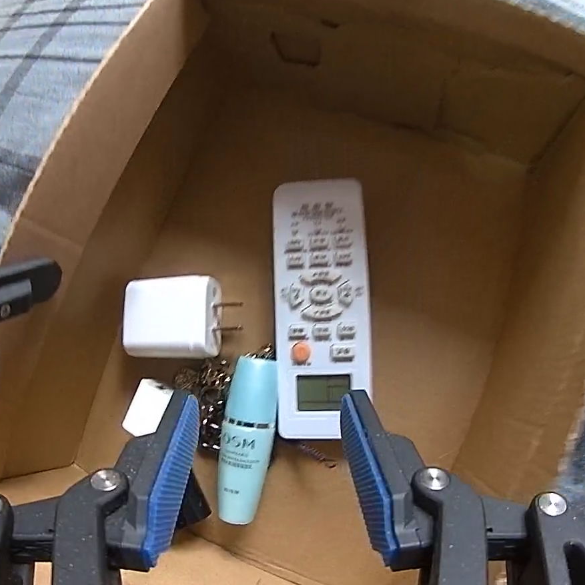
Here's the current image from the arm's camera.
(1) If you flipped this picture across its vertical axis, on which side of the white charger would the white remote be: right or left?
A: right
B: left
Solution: B: left
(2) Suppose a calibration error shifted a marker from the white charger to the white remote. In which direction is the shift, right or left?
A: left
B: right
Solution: B: right
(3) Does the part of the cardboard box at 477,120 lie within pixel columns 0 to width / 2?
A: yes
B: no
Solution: B: no
